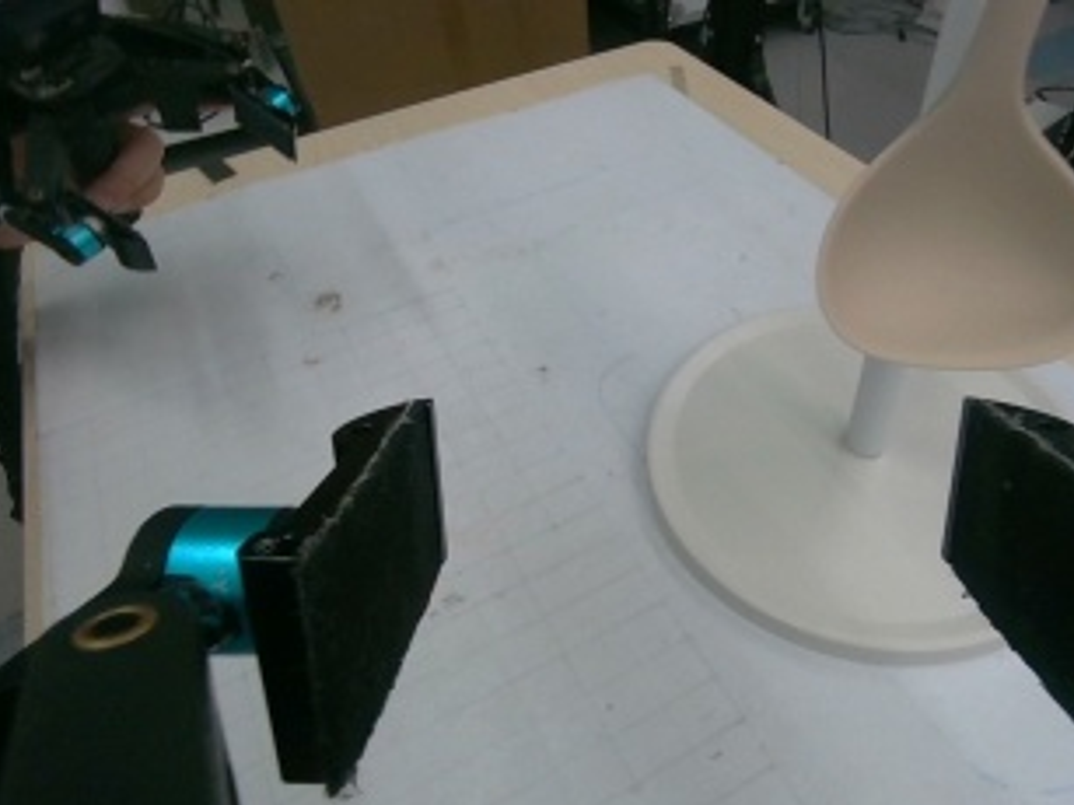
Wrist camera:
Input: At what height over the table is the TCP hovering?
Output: 20.2 centimeters
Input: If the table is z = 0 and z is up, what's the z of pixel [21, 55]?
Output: 16.8 centimeters
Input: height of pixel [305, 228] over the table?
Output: 0.0 centimeters
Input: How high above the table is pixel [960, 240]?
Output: 14.9 centimeters
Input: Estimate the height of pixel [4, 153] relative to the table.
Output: 14.2 centimeters
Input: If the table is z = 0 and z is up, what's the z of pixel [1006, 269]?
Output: 14.3 centimeters
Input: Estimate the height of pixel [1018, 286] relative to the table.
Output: 13.8 centimeters
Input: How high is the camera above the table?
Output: 28.8 centimeters
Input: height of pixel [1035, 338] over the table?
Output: 12.6 centimeters
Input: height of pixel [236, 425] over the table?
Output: 0.0 centimeters
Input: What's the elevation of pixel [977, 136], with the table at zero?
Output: 18.0 centimeters
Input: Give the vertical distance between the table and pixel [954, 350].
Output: 11.7 centimeters
